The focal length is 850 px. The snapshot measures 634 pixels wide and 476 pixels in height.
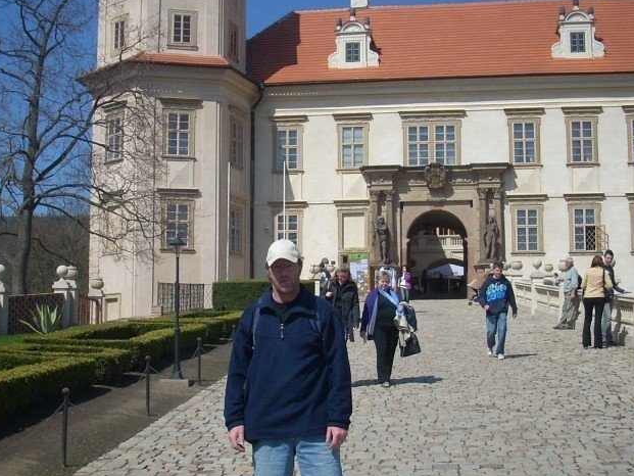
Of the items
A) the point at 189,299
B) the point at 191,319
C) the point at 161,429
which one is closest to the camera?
the point at 161,429

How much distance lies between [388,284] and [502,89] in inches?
1099

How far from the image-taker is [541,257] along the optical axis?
38339 millimetres

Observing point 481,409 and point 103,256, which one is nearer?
point 481,409

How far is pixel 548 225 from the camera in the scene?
38.4 meters

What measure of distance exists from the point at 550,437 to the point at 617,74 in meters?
32.7

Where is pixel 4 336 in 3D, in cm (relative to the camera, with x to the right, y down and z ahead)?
(-754, 238, 2064)

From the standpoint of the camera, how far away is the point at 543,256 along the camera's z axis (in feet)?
126

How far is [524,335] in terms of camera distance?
21.0 m

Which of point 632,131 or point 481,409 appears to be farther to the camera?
point 632,131

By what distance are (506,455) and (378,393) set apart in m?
4.26

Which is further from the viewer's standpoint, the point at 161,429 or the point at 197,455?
the point at 161,429

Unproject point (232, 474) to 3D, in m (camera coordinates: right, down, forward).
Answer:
(-0.79, 2.20, 7.94)

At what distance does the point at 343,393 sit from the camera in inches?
188

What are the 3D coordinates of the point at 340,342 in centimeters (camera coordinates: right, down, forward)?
(14, 60, 485)

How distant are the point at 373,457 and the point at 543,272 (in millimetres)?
25398

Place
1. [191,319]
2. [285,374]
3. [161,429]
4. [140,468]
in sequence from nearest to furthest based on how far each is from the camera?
1. [285,374]
2. [140,468]
3. [161,429]
4. [191,319]

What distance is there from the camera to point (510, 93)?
128ft

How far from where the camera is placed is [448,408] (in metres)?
10.9

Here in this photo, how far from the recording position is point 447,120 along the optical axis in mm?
39453

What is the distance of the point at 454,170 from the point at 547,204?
14.9 feet

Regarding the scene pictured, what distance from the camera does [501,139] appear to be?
128ft

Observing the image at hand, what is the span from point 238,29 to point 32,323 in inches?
824
